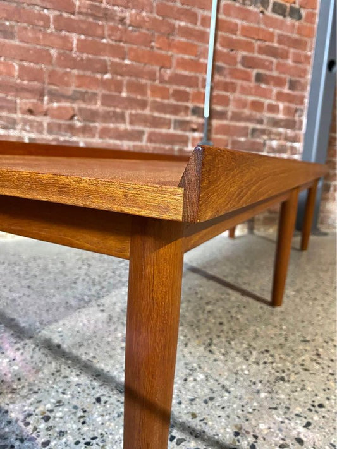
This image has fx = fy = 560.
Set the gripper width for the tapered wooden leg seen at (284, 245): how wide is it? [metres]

Something like 0.04 m.

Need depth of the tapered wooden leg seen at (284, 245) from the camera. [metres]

Its depth is about 1.59 m.

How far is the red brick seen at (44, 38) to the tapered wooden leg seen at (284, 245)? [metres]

About 1.06 m.

